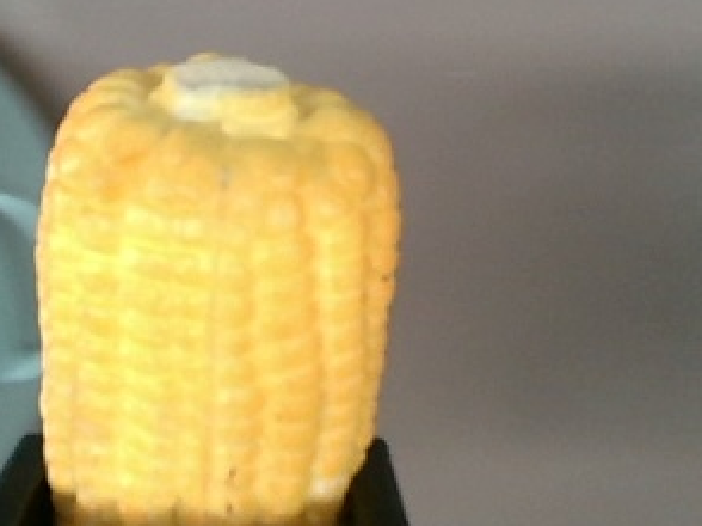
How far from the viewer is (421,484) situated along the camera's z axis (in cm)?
46.7

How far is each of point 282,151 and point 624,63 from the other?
31.3 centimetres

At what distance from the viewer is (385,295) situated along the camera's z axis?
129 millimetres

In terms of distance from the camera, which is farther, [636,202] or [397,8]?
[636,202]

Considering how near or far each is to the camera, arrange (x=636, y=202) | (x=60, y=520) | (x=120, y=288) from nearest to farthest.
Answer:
(x=120, y=288) → (x=60, y=520) → (x=636, y=202)

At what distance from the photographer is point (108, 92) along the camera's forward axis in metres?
0.121

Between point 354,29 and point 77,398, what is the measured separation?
0.974 ft

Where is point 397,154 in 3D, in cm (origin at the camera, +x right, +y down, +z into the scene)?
(2.0, -4.9, 41.1)

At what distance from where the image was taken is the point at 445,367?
44.5 centimetres

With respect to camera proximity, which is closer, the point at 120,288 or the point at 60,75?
the point at 120,288

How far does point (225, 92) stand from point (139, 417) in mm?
43

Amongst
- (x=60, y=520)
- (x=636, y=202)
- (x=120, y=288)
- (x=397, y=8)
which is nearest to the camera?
(x=120, y=288)

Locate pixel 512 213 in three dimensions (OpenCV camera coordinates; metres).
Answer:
(0.071, -0.023, 0.419)

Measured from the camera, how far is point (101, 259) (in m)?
0.113

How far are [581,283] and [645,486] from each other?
0.353ft

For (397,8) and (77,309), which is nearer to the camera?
(77,309)

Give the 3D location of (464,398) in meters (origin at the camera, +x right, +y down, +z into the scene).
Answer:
(0.052, 0.062, 0.450)

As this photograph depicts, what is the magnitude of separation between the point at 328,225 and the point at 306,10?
29.3cm

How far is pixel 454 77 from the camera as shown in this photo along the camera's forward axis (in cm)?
39.8

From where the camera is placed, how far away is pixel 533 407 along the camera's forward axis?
1.480 feet

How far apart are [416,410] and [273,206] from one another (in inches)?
13.85

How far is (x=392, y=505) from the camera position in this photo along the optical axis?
139 millimetres

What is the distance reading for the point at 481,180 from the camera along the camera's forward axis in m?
0.414
